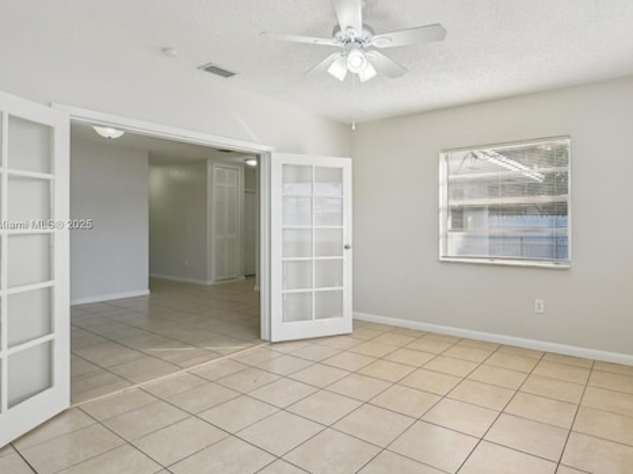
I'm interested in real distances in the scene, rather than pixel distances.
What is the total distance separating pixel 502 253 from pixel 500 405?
1778 millimetres

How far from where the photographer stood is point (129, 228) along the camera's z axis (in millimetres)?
7131

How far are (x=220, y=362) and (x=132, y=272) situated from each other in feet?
13.6

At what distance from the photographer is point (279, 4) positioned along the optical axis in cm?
232

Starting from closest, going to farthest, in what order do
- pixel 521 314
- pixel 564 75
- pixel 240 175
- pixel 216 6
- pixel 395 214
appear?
pixel 216 6 < pixel 564 75 < pixel 521 314 < pixel 395 214 < pixel 240 175

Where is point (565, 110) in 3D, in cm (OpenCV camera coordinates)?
(235, -119, 348)

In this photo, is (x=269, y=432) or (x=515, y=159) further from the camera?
(x=515, y=159)

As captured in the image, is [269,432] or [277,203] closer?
[269,432]

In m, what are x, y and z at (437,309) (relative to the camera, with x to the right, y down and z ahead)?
(1.40, 0.83, 4.45)

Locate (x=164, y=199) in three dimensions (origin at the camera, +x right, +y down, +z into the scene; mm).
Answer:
(-3397, -857, 9277)

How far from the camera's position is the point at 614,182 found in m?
3.26

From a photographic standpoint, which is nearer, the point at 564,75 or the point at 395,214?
the point at 564,75

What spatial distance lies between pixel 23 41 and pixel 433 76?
2933 mm

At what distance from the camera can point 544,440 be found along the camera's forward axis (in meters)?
2.22

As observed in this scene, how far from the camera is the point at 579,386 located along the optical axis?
9.52ft

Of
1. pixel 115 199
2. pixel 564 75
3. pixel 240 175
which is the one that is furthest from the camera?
pixel 240 175

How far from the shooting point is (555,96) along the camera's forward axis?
11.6 ft

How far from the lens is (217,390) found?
3.12m

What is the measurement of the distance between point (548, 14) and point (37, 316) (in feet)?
12.2

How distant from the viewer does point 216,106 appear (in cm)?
368

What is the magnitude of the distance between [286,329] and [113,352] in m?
1.68

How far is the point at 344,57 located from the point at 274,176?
72.6 inches

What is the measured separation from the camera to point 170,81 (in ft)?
10.9
